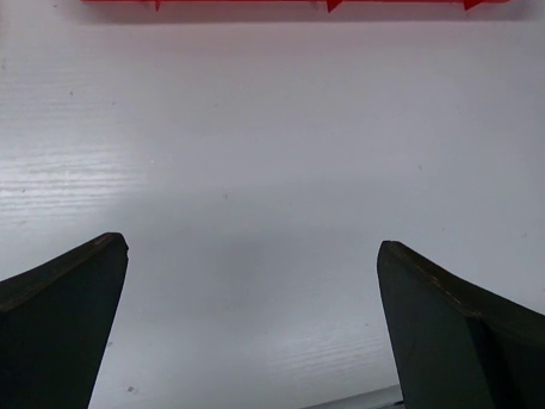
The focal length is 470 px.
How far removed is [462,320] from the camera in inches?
3.35

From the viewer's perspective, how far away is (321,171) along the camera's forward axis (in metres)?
0.400

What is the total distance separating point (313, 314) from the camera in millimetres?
398

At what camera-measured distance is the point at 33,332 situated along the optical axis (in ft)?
0.309

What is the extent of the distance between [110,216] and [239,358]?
151 millimetres

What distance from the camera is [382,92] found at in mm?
419

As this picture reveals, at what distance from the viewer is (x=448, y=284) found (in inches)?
4.06

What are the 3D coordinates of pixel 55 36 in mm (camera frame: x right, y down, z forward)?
(-158, -122, 334)

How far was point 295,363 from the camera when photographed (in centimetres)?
39.4

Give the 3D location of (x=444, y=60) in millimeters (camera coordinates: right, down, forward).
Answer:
(163, -137, 440)

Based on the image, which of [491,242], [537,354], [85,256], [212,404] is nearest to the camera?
[537,354]

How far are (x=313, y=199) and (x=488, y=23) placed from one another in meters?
0.257

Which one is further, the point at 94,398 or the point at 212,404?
the point at 212,404

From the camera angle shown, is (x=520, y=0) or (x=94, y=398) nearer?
(x=94, y=398)

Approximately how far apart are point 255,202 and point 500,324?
30.8 centimetres

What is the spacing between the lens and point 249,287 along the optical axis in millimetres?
381

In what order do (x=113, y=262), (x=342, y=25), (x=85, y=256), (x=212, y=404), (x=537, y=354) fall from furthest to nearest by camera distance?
(x=342, y=25) > (x=212, y=404) > (x=113, y=262) > (x=85, y=256) > (x=537, y=354)

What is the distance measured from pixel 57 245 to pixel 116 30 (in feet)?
0.542

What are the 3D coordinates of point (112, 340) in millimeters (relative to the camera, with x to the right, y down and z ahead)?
(-119, 101, 348)

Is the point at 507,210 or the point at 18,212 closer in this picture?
the point at 18,212

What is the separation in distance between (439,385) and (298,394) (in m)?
0.323

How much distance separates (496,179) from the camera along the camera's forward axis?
0.459 m

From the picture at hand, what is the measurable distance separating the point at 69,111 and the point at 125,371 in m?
0.197
